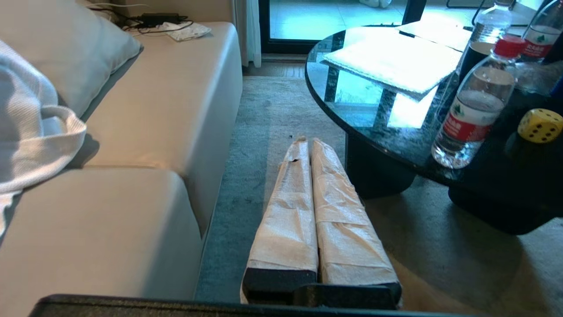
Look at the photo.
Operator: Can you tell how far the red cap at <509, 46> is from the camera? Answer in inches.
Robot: 15.0 in
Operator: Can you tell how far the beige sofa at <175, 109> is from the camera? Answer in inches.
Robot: 25.7 in
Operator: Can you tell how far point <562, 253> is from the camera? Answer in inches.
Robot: 34.3 in
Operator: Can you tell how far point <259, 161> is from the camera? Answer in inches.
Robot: 46.6 in
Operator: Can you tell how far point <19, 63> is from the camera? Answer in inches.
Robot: 19.8 in
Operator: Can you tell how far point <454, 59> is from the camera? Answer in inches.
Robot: 34.1 in
